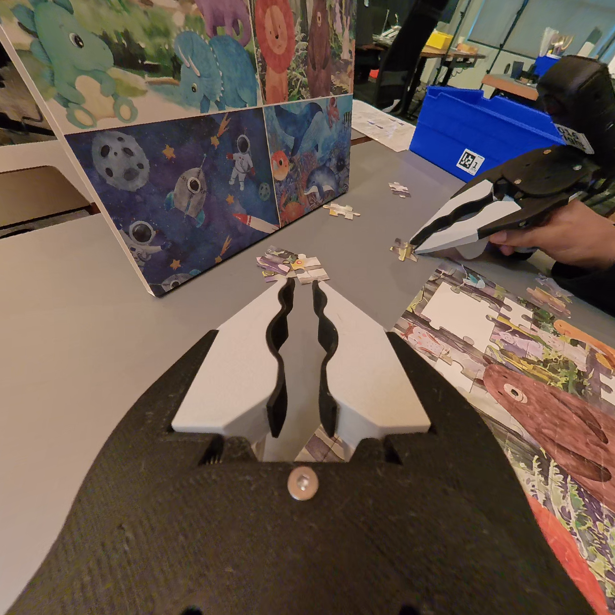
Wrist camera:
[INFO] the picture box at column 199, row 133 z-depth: 18.9 centimetres
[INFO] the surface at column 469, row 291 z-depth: 28.4 centimetres
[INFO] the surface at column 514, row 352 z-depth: 23.8 centimetres
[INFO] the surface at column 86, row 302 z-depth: 19.6 centimetres
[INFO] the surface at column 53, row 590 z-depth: 4.1 centimetres
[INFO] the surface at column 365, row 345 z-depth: 8.9 centimetres
